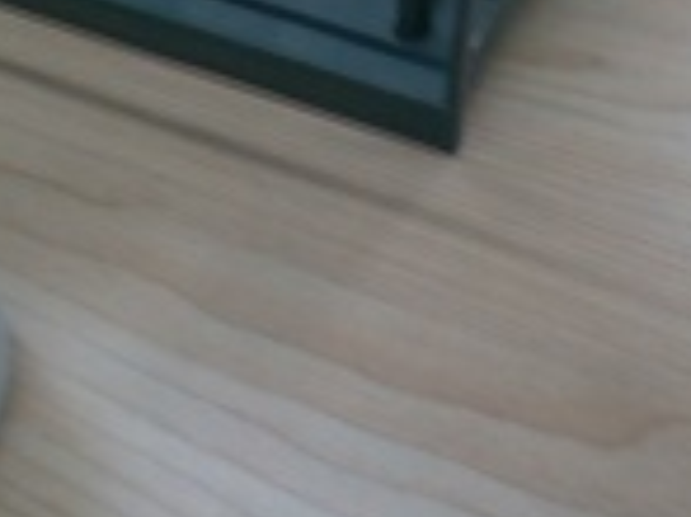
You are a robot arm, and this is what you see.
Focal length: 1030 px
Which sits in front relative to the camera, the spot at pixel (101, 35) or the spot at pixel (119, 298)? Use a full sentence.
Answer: Of the spot at pixel (101, 35) and the spot at pixel (119, 298), nearest the camera position is the spot at pixel (119, 298).
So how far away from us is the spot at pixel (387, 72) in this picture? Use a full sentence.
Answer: From where the picture was taken, the spot at pixel (387, 72) is about 247 mm away.
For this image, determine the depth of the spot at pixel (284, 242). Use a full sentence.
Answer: Measured from the camera, the spot at pixel (284, 242) is 235 mm away.
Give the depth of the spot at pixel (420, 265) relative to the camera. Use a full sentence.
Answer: Along the camera's viewing axis, the spot at pixel (420, 265) is 228 mm out.
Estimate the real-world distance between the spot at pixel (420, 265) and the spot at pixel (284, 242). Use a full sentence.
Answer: The estimated distance from the spot at pixel (284, 242) to the spot at pixel (420, 265) is 32 mm.
